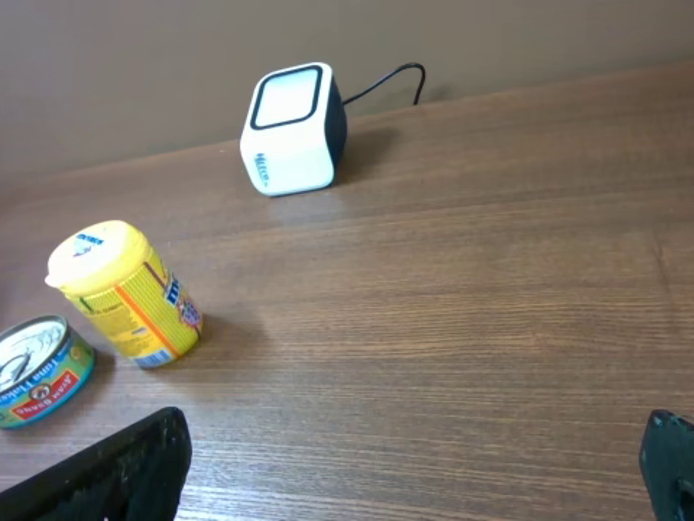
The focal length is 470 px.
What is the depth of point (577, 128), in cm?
44.1
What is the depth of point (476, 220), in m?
0.37
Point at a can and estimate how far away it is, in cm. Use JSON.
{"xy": [26, 371], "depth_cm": 30.5}
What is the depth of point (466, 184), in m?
0.41
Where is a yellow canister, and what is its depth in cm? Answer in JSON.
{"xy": [110, 275], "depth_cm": 27.6}
